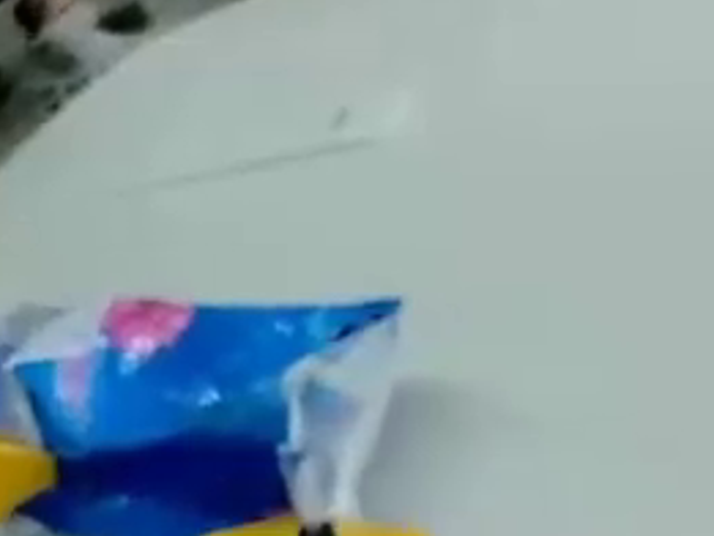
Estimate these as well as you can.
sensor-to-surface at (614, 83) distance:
27.2 centimeters.
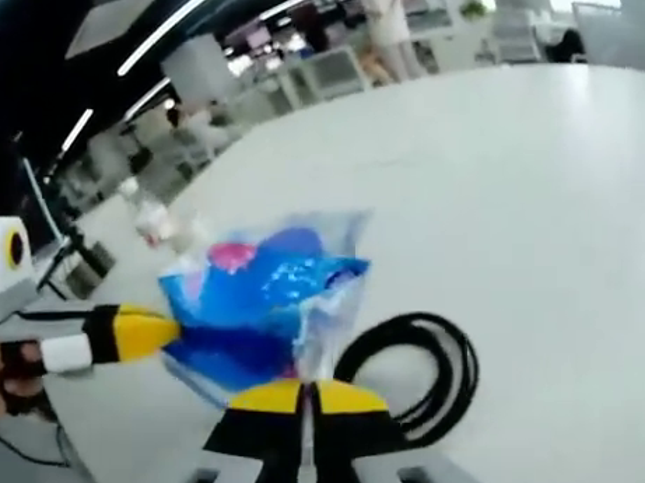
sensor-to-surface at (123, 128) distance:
429.2 centimeters.
